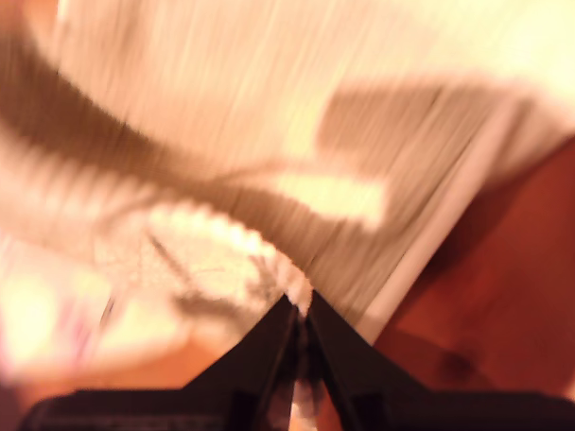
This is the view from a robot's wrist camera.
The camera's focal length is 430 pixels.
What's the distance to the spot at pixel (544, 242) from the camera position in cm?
Its depth is about 16.6 centimeters.
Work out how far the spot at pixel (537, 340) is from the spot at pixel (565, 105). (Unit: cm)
They're about 9.1 centimeters apart.
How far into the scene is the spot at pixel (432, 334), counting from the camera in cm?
Estimated at 18.2 centimeters.
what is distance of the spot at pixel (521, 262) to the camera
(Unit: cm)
About 16.9 centimeters.
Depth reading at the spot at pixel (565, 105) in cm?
Its depth is about 16.0 centimeters.
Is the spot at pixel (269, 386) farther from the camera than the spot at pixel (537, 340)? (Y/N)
N
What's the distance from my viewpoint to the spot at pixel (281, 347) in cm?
About 9.5 centimeters from the camera.
